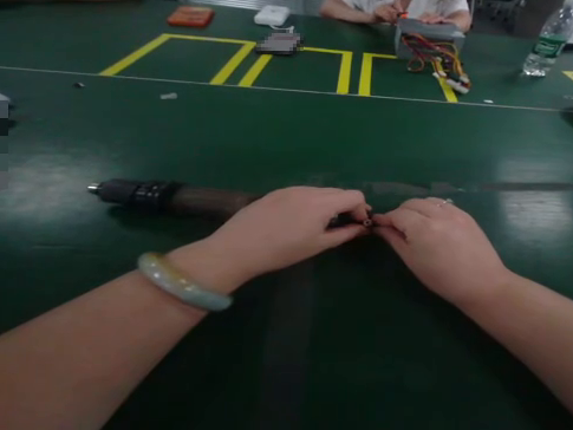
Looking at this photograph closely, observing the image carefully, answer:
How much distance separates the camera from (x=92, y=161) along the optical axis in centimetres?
50.8

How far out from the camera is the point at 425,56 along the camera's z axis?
26.13 inches

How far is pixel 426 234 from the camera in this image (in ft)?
0.949

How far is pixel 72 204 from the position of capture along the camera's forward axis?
1.494 feet

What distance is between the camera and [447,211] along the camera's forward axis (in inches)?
11.60

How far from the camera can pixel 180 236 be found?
426 millimetres

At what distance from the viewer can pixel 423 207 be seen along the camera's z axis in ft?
1.026

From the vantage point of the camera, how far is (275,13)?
88.6 centimetres
